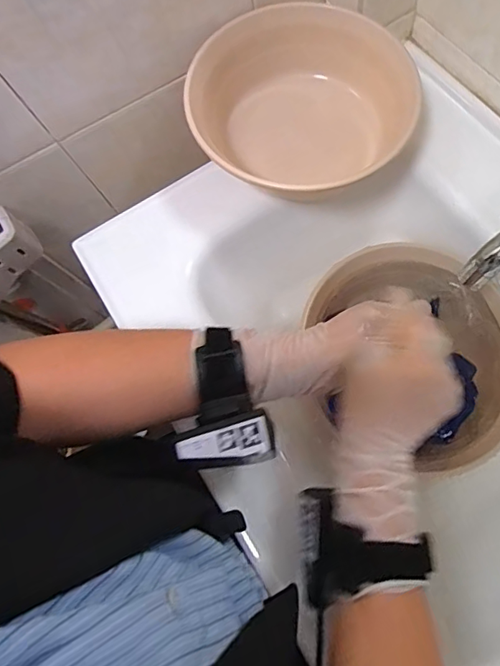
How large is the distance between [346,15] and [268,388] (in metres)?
0.40

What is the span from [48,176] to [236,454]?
377 millimetres

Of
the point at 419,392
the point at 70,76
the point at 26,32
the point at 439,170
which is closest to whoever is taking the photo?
the point at 419,392

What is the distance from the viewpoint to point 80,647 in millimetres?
230

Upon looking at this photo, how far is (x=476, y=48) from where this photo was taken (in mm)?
436

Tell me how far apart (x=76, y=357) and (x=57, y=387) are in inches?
0.84

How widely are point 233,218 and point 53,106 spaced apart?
208 mm

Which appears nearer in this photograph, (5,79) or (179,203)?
(5,79)

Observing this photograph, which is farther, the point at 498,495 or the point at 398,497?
the point at 498,495

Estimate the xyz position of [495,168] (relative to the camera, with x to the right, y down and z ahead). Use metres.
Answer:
(0.284, -0.189, 0.482)

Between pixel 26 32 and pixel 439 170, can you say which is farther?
pixel 439 170

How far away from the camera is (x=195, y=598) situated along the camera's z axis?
286 millimetres

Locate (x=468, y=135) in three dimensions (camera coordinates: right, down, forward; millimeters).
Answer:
(263, -237, 497)

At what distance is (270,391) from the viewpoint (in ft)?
1.25

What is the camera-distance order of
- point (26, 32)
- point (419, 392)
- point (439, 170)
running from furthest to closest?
point (439, 170), point (26, 32), point (419, 392)

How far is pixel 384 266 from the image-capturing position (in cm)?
51.8

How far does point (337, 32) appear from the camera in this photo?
0.46 meters

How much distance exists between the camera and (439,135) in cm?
50.0

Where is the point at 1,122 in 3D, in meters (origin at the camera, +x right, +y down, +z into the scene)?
(-0.230, -0.203, 0.447)

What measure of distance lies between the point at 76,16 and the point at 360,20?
0.28 metres

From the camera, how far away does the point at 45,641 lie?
0.730 ft

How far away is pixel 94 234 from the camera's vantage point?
0.51 m

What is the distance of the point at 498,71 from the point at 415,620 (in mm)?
487
